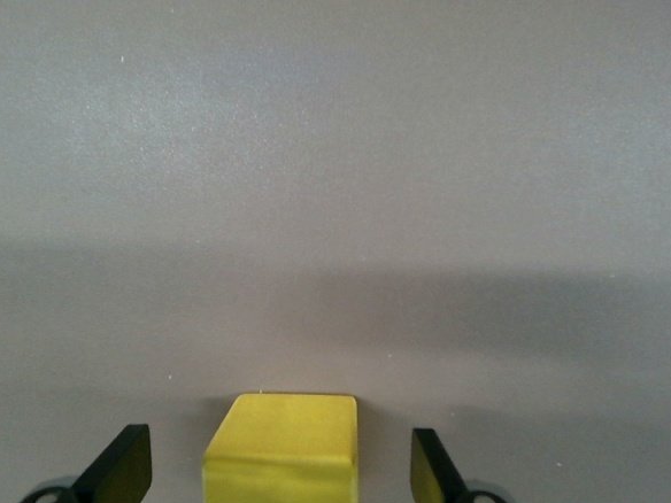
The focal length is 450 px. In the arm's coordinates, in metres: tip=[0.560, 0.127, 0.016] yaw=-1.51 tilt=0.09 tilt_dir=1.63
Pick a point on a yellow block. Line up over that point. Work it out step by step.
Yellow block: at (279, 473)
Where the gripper would land: (285, 439)
Gap right in the image ~ 0.002 m
Gap up in the image ~ 0.002 m
Image right, in the arm's axes = (cos(yaw), sin(yaw)) = (cos(-1.51), sin(-1.51)) = (0.061, -0.998)
Image up, in the arm's axes = (-sin(yaw), cos(yaw)) = (0.998, 0.061)
Move = gap right * image right + gap up * image up = 0.002 * (0.061, -0.998) + 0.002 * (0.998, 0.061) = (0.002, -0.002) m
New position = tip + move = (0.560, 0.127) + (0.002, -0.002) = (0.562, 0.125) m
Length of the move = sqrt(0.002**2 + (-0.002)**2) = 0.003 m
Lined up to begin with (within 0.02 m)? 0.003 < 0.02, so yes
